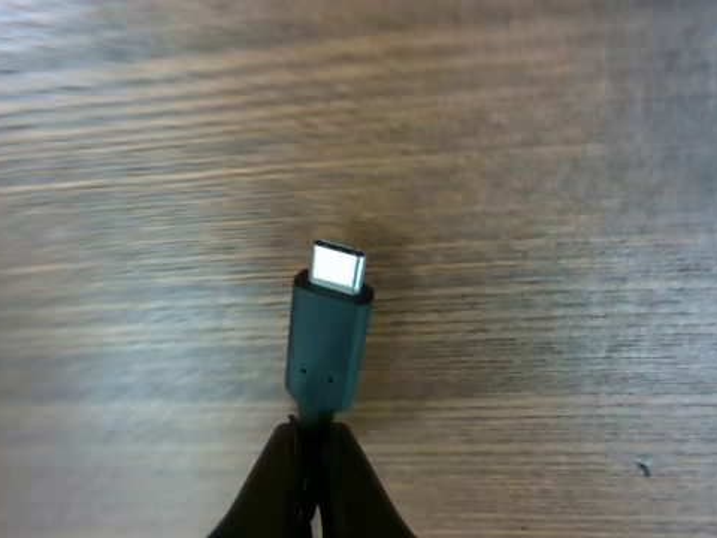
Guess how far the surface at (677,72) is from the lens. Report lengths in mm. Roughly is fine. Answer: 68 mm
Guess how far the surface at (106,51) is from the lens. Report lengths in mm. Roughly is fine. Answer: 65 mm
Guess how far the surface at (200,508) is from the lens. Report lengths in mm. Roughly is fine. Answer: 114 mm
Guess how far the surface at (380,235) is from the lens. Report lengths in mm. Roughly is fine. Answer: 79 mm
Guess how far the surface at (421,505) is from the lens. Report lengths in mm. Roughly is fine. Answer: 112 mm
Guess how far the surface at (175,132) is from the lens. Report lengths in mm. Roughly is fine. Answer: 71 mm
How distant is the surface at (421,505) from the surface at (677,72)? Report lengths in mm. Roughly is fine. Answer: 96 mm
